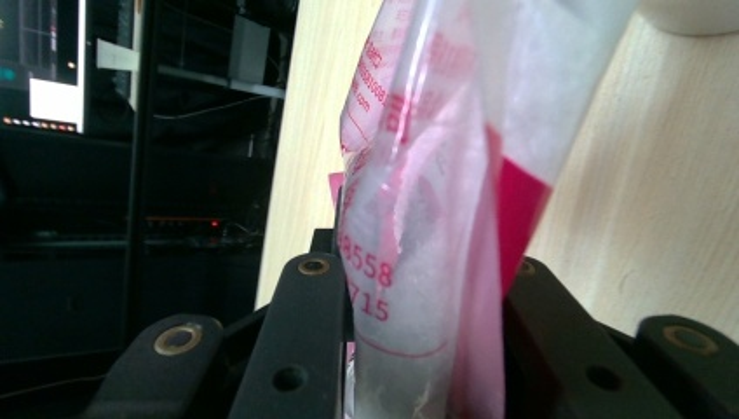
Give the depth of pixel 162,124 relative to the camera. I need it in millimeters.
Estimated at 1765mm.
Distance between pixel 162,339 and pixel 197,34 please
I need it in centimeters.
Close to 217.3cm.
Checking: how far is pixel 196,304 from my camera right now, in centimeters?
I'd estimate 144.5cm.
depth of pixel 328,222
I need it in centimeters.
It's roughly 38.8cm from the lens.
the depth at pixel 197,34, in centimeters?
Somewhere near 186.7cm.
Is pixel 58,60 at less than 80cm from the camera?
No.
